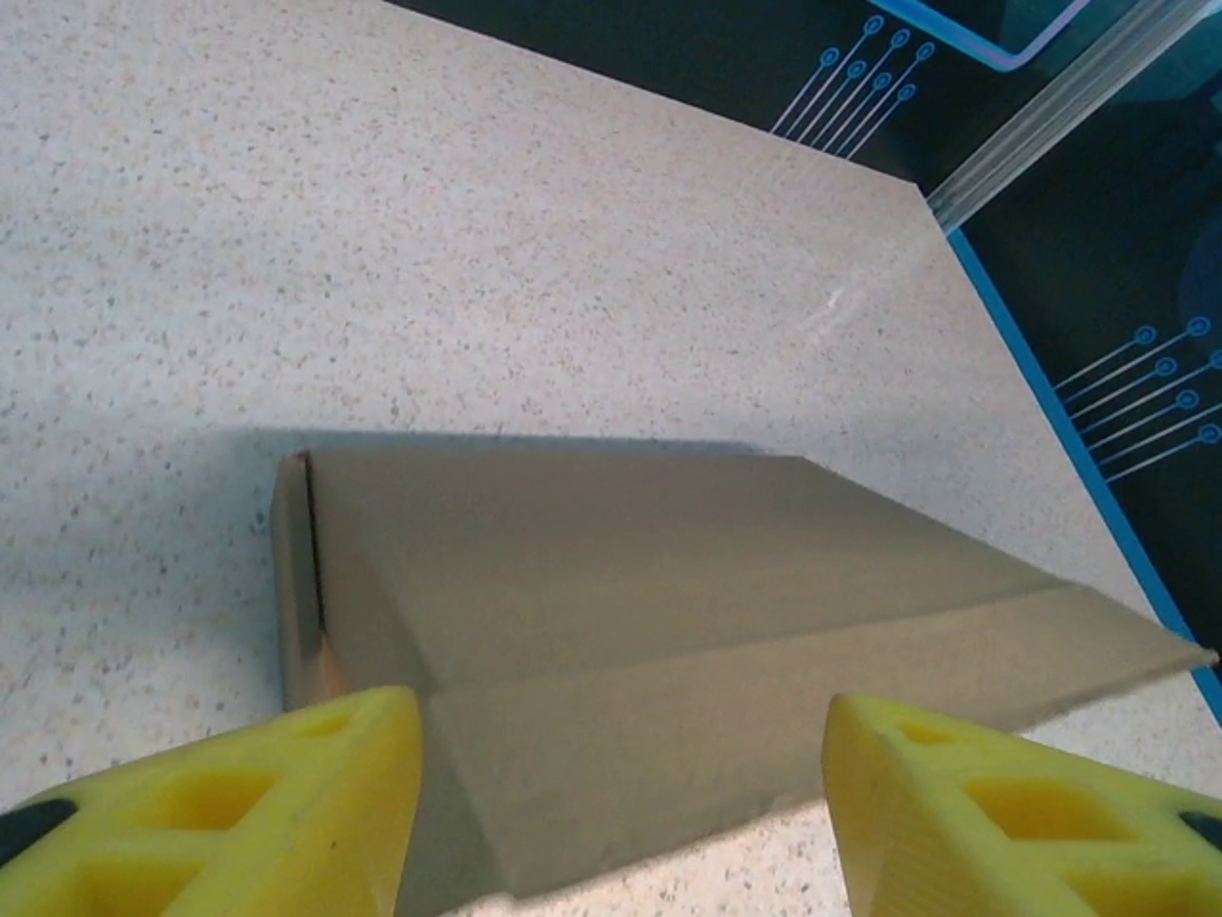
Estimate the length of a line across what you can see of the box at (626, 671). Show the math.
Actual size ≈ 32.8 cm
Endpoints: (285, 686), (1195, 646)
Apparent size = √((1195 - 285)² + (686 - 646)²) = 911 px
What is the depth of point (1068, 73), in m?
0.76
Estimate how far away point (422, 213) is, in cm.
44.5
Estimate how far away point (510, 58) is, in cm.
57.2
